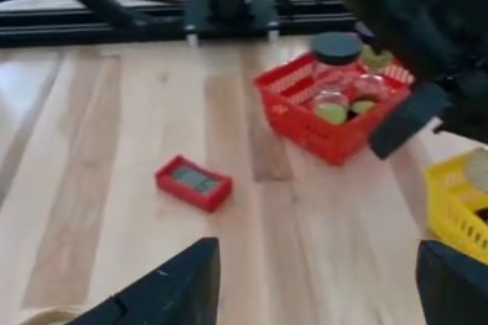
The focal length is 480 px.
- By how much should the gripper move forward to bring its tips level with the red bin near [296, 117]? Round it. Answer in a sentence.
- The along-axis distance from the fingertips to the red bin near [296, 117] works out to 34 cm.
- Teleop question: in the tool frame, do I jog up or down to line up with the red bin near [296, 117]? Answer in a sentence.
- In the gripper's own frame, pointing straight at the red bin near [296, 117] requires the gripper to move down.
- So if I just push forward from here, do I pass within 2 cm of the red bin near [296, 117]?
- no
